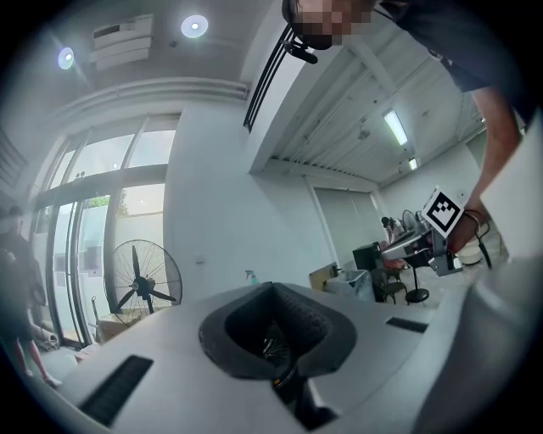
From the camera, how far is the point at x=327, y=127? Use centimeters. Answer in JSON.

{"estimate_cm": 164.2}

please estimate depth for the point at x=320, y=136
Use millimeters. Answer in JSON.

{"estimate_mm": 1826}

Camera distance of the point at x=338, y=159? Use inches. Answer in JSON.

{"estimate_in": 100.5}

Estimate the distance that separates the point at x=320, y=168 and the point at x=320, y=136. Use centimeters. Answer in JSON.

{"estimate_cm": 98.6}

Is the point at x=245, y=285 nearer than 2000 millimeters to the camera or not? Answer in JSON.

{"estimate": true}

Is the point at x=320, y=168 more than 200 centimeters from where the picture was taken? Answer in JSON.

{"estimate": true}

